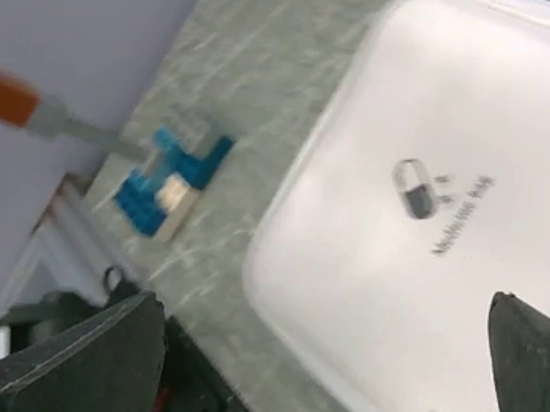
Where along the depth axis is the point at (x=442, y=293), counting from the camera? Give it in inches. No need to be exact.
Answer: 13
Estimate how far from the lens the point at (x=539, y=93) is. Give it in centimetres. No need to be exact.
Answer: 33
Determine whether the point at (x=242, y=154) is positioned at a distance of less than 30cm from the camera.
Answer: no
